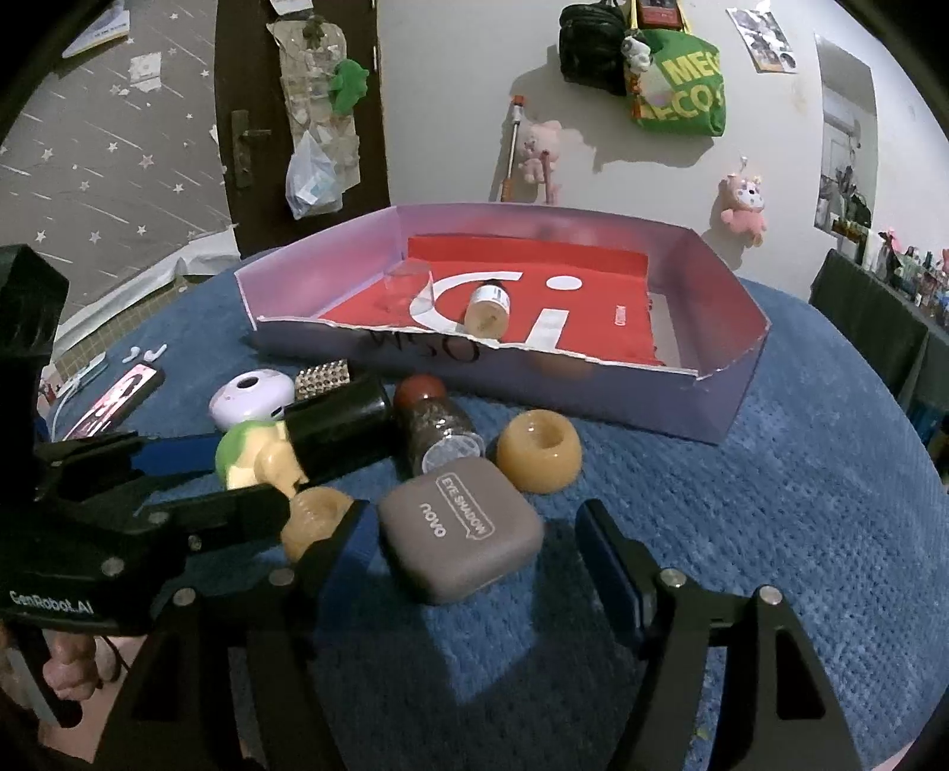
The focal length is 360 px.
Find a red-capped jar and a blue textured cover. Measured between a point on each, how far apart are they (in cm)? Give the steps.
Red-capped jar: at (439, 427), depth ≈ 14.1 cm
Blue textured cover: at (771, 534), depth ≈ 11.1 cm
Difference in the image plane ≈ 14.9 cm
Depth difference = 14.1 - 11.1 = 3.0 cm
Distance = sqrt(difference in the image plane^2 + depth difference^2) = sqrt(14.9^2 + 3.0^2) = 15.2 cm
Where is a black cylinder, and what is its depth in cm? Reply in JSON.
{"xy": [338, 427], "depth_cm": 13.6}
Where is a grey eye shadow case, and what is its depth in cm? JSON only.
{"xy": [463, 534], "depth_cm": 11.0}
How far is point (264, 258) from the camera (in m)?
0.224
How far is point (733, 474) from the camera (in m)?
0.139
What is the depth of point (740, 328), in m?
0.141
